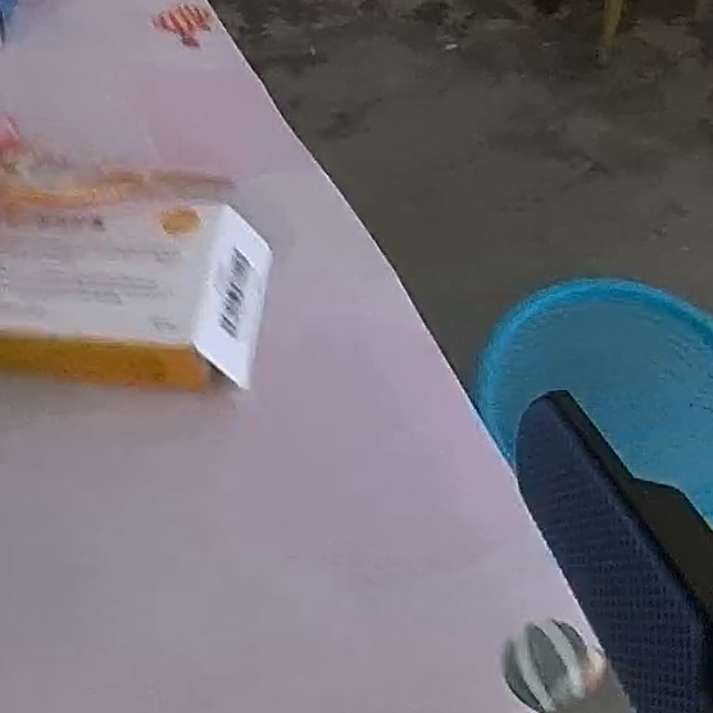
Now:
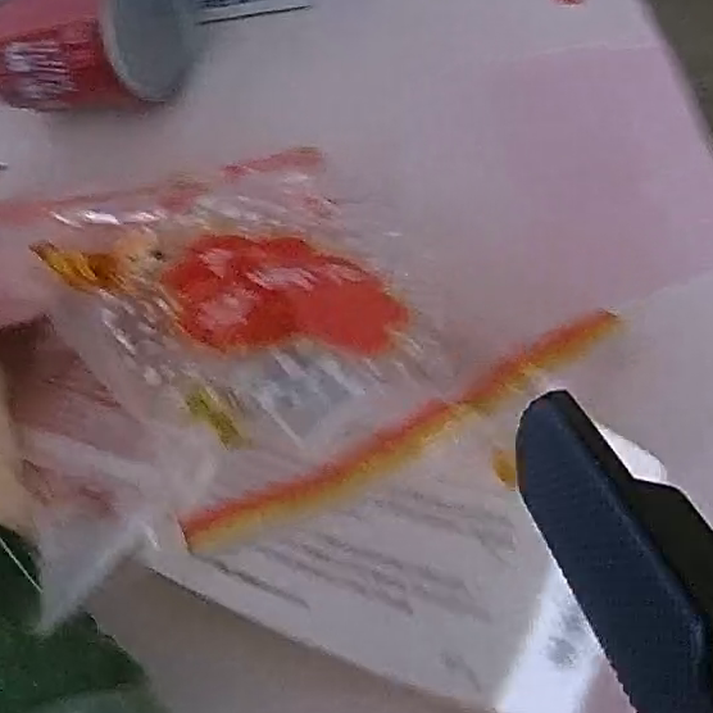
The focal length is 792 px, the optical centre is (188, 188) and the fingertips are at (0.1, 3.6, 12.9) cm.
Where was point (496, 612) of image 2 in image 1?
[182, 294]
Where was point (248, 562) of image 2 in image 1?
out of view
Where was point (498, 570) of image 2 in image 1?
[178, 274]
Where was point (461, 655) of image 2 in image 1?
[164, 318]
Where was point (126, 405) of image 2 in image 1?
out of view
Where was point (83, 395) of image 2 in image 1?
out of view
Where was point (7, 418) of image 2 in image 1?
out of view
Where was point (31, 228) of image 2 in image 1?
out of view
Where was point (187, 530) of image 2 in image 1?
out of view
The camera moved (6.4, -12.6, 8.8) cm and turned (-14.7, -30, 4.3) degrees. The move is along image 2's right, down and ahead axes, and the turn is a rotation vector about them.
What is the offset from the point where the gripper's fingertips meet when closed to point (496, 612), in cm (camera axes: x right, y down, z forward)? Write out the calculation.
Match in image 1: (182, 294)
Lens distortion: too large to triangulate
Depth ≈ 14.3 cm
Right of the camera ≈ 6.6 cm
Down from the camera ≈ 9.1 cm
From the fingertips = (right, down, depth) − fingertips = (6.6, 9.1, 14.3) − (0.1, 3.6, 12.9) = (6.5, 5.5, 1.4) cm
If I closed now, would that point be between the fingertips? no
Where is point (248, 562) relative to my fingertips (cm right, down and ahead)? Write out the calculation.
Match in image 1: out of view, so can't triangulate
Depth ≈ 18.2 cm
Right of the camera ≈ 1.5 cm
Down from the camera ≈ 9.4 cm
From the fingertips = (right, down, depth) − fingertips = (1.5, 9.4, 18.2) − (0.1, 3.6, 12.9) = (1.4, 5.8, 5.3) cm
If I closed now, would that point be between the fingertips? no
